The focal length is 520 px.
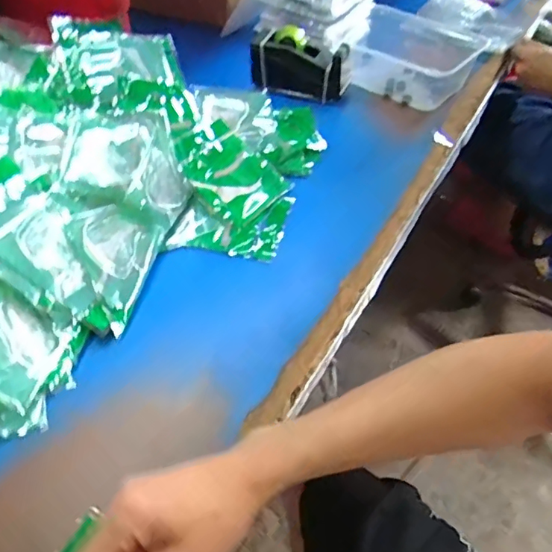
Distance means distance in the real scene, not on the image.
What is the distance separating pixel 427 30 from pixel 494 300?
771mm

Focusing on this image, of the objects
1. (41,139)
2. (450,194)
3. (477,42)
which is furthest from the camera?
(450,194)

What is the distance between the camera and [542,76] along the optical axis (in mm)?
907

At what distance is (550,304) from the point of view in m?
1.28

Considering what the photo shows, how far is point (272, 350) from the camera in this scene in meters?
0.51

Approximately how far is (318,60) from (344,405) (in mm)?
591

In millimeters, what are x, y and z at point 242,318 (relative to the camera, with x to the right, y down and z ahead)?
(-35, 45, 540)

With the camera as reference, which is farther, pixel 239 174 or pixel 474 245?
pixel 474 245

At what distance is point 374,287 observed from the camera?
23.45 inches

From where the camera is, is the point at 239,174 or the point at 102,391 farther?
the point at 239,174

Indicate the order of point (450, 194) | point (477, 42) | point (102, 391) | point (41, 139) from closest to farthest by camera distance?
point (102, 391), point (41, 139), point (477, 42), point (450, 194)

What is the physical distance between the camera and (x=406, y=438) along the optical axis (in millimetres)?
374

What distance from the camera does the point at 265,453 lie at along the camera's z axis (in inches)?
14.03

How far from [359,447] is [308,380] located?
0.14m

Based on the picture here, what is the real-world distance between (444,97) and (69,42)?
552 millimetres

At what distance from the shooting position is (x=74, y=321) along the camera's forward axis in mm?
499

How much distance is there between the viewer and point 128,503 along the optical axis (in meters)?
0.33

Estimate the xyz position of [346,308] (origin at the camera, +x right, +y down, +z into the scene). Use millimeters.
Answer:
(74, 34, 539)

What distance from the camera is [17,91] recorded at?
583mm

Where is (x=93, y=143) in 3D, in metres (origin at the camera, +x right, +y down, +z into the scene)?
(-0.206, -0.149, 0.583)

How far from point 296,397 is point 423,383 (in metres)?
0.16

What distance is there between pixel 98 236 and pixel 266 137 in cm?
28.5
